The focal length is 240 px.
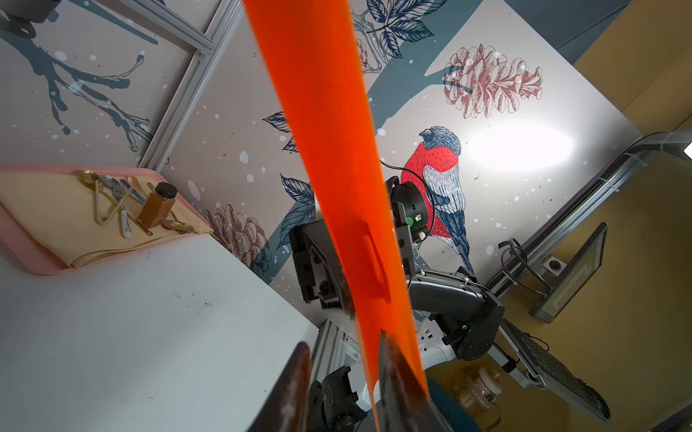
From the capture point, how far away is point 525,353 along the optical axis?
549 mm

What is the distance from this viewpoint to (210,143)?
0.749m

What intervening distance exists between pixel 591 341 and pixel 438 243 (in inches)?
22.47

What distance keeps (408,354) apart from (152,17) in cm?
72.5

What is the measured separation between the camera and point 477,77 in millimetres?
621

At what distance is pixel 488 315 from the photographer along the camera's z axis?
0.377 m

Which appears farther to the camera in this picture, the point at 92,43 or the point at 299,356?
the point at 92,43

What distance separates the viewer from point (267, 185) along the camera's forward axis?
0.750 metres

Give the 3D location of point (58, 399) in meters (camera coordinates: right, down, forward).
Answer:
(-0.374, 0.231, 0.317)

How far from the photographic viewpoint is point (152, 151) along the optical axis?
0.755 metres

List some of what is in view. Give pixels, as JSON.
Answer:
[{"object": "paper", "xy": [337, 168]}]

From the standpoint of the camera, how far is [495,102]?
2.053ft

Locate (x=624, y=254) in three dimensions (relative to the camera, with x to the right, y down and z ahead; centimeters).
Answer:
(80.8, 11.8, 69.7)

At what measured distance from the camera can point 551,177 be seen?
25.27 inches

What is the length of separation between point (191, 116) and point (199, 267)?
43.5 centimetres

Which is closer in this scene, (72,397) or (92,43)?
(72,397)

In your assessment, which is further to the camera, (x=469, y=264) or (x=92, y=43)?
(x=469, y=264)

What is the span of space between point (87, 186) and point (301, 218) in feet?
1.694
